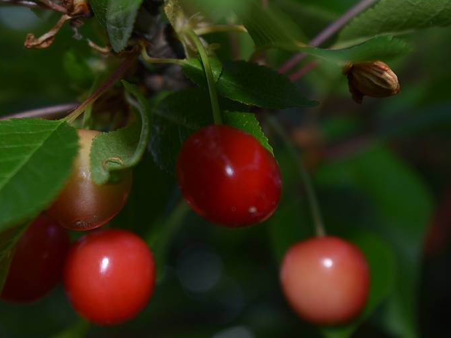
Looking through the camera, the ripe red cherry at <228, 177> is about 16 cm away.
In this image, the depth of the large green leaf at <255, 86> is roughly 17 cm.
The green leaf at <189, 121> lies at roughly 18 cm from the camera.
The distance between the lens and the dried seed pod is 17 cm.
